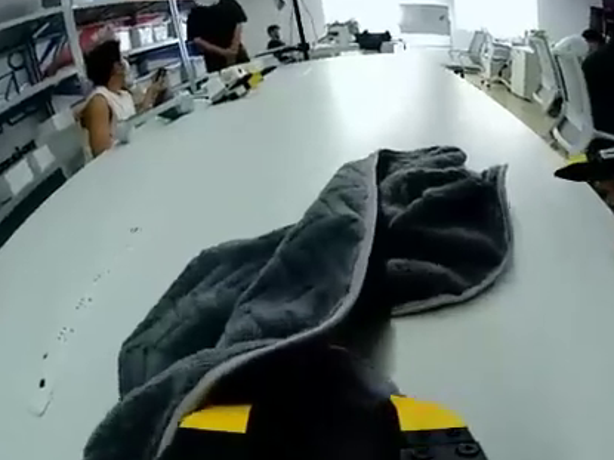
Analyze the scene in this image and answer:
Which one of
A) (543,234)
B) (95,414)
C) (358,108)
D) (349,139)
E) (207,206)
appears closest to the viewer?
(95,414)

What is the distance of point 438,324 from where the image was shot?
0.193m

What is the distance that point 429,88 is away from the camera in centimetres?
74.7

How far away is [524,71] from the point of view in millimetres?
2839

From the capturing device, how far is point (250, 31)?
15.125 ft

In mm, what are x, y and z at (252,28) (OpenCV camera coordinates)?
(-1024, -3513, 4580)

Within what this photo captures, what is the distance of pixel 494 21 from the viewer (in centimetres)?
351.6

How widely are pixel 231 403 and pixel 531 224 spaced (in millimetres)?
300

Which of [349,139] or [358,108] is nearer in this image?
[349,139]

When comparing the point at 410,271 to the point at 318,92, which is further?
the point at 318,92

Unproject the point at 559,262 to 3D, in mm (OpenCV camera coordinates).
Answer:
(216, 23, 203)

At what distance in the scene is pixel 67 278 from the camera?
0.363m

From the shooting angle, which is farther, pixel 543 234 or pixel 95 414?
pixel 543 234

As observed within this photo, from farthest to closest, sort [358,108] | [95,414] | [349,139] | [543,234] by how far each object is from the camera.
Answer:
1. [358,108]
2. [349,139]
3. [543,234]
4. [95,414]

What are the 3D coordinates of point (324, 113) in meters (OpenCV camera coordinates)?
(0.036, -0.264, 0.671)

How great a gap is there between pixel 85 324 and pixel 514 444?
0.398 meters

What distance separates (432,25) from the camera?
164.22 inches

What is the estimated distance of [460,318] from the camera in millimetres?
192

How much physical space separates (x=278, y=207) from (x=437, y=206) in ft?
0.604

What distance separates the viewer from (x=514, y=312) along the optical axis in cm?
18.2

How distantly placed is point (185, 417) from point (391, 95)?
0.794 meters

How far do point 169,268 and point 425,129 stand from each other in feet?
1.458

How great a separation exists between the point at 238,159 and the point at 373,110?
1.004 ft
